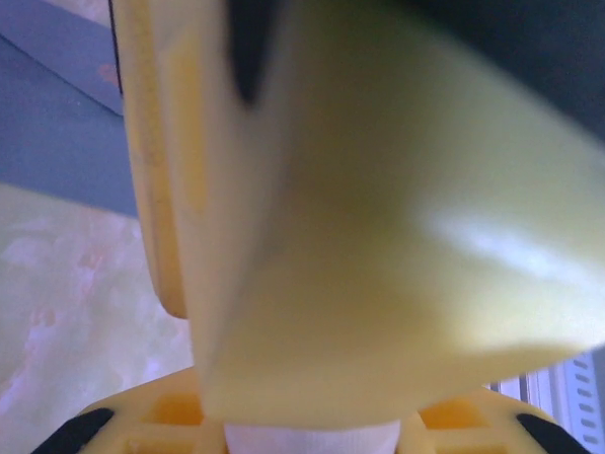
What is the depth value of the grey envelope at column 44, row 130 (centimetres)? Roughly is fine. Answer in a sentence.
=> Relative to the camera, the grey envelope at column 44, row 130 sits at a depth of 20 cm.
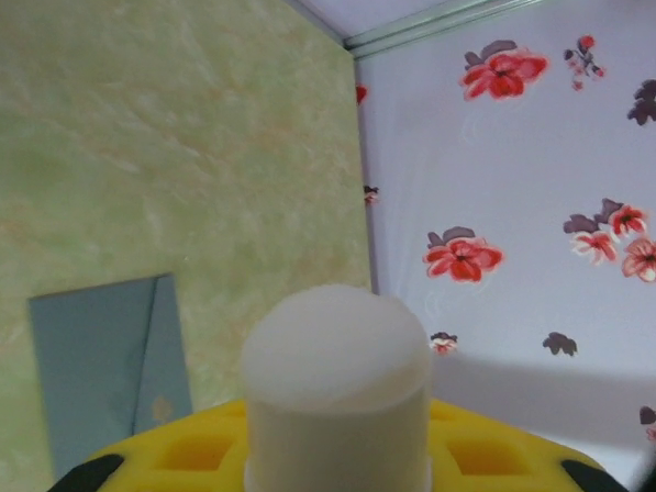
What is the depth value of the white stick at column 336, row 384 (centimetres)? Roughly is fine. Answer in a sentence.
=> Relative to the camera, the white stick at column 336, row 384 sits at a depth of 5 cm.
